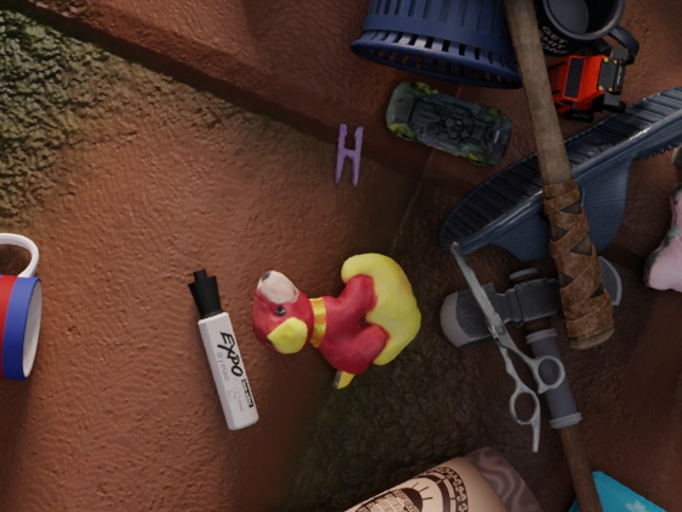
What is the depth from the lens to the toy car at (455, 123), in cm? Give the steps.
Edges: (388, 102), (509, 143)
Actual span across the line of sight ~ 10.6 cm
Apparent span = sqrt((509 - 388)**2 + (143 - 102)**2) = 128 px
Focal length ~ 1120 px
Distance from the camera = focal length * actual span / apparent span = 1120 * 10.6 / 128 = 92.8 cm
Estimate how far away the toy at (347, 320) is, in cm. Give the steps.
Edges: (252, 318), (422, 318)
Actual span across the line of sight ~ 13.4 cm
Apparent span = 422 - 252 = 170 px
Distance from the camera = focal length * actual span / apparent span = 1120 * 13.4 / 170 = 88.3 cm
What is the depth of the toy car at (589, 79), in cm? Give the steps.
Edges: (548, 72), (626, 72)
Actual span across the line of sight ~ 6.4 cm
Apparent span = 626 - 548 = 78 px
Distance from the camera = focal length * actual span / apparent span = 1120 * 6.4 / 78 = 91.9 cm
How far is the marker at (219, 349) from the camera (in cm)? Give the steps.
Edges: (198, 270), (245, 428)
Actual span across the line of sight ~ 13.0 cm
Apparent span = sqrt((245 - 198)**2 + (428 - 270)**2) = 165 px
Distance from the camera = focal length * actual span / apparent span = 1120 * 13.0 / 165 = 88.2 cm
